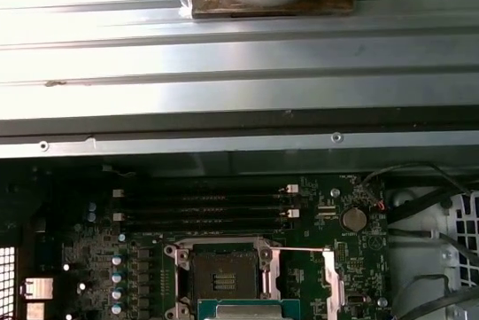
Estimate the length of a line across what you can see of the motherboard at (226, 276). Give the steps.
Real size ≈ 28.2 cm
Edges: (61, 278), (388, 276)
Size in the image = sqrt((388 - 61)^2 + (278 - 276)^2) = 327 px
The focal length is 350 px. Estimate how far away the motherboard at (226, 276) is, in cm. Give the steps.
Distance = focal length * real size / size in the image = 350 * 28.2 / 327 = 30.2 cm
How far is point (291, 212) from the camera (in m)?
0.29
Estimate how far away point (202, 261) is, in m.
0.30
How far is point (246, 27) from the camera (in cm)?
33.9
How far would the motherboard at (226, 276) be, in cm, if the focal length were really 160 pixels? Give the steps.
Distance = focal length * real size / size in the image = 160 * 28.2 / 327 = 13.8 cm
